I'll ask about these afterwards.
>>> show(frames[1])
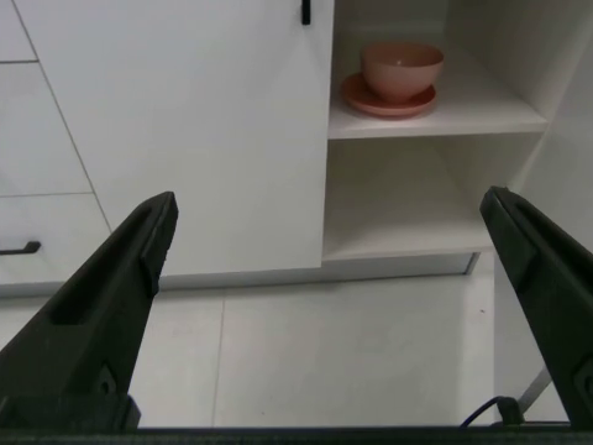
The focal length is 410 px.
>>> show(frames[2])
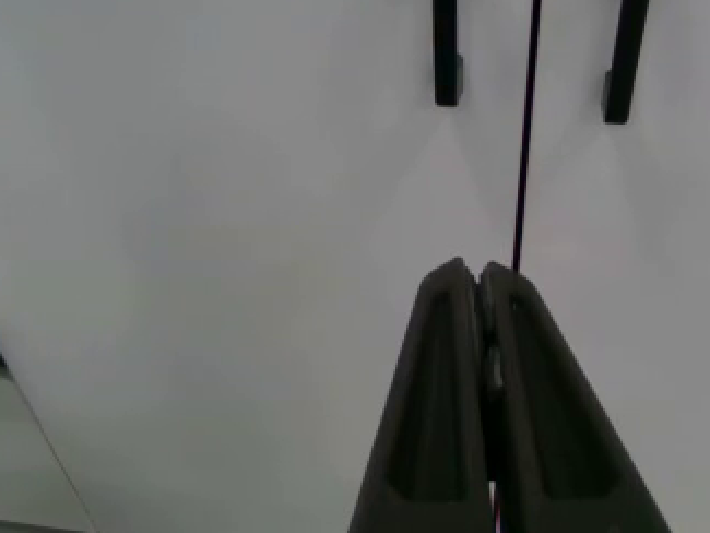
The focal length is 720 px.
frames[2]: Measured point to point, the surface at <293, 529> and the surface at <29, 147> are 15 in apart.
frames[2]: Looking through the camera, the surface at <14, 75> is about 16 in away.
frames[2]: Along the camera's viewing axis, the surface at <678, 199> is 14 in out.
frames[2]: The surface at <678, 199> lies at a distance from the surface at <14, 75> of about 14 in.
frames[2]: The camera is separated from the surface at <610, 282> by 16 in.
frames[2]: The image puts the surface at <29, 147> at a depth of 17 in.
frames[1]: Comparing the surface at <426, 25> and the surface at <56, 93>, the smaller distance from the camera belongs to the surface at <56, 93>.
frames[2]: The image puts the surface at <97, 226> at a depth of 18 in.
